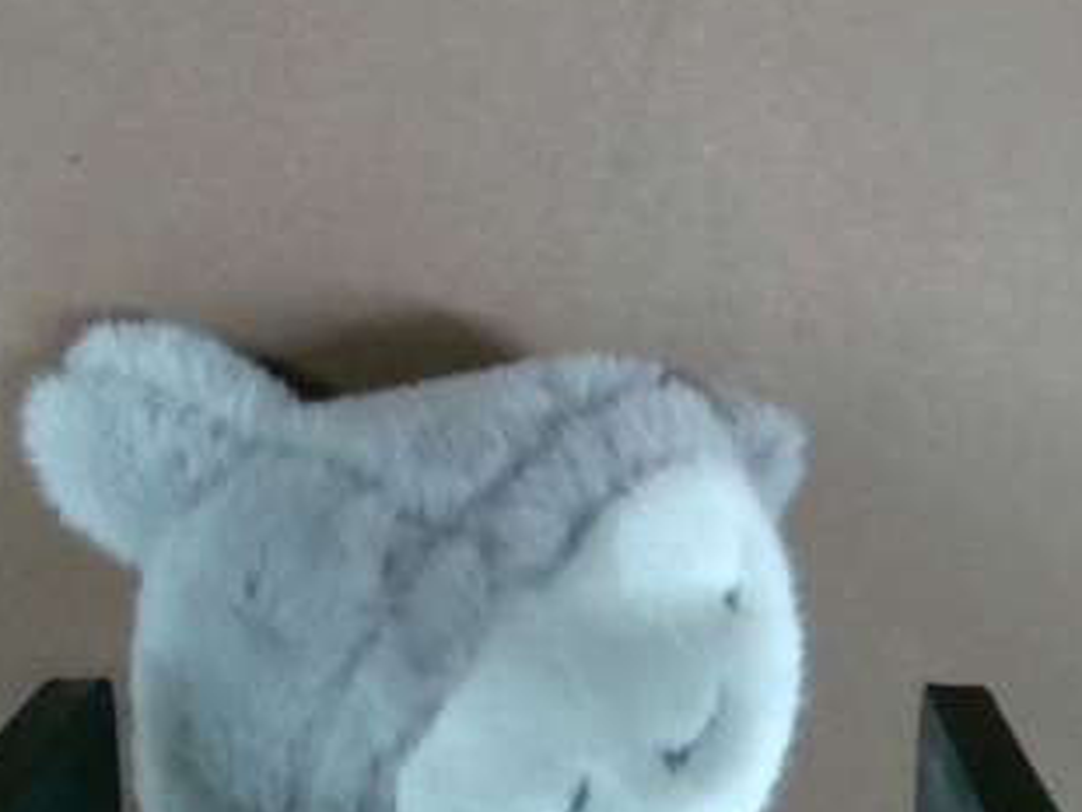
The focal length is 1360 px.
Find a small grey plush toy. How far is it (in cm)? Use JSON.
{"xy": [470, 628], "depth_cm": 15.5}
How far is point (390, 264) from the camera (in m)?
0.202
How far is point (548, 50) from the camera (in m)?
0.206
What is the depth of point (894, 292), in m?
0.232
